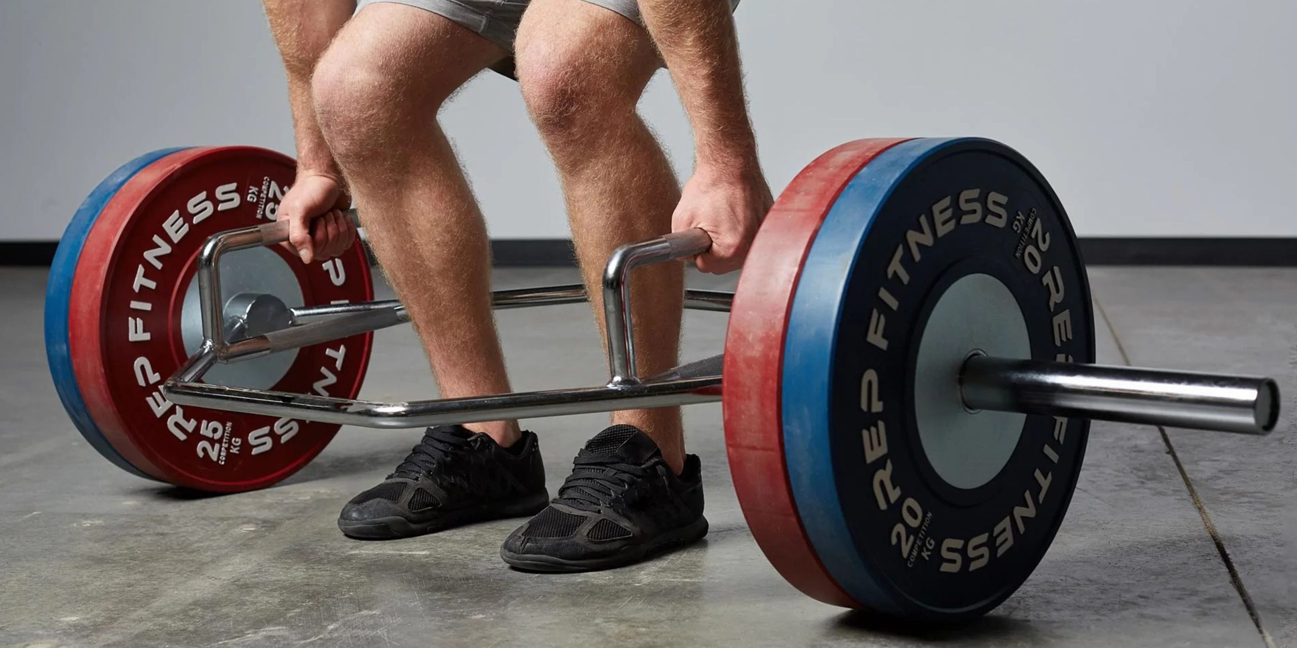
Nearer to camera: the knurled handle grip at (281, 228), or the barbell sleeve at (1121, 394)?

barbell sleeve

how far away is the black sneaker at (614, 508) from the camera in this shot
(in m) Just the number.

2.13

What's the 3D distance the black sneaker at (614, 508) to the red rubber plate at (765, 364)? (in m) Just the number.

0.44

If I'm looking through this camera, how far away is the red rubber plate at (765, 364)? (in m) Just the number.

1.76

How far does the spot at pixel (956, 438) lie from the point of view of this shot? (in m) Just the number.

1.84

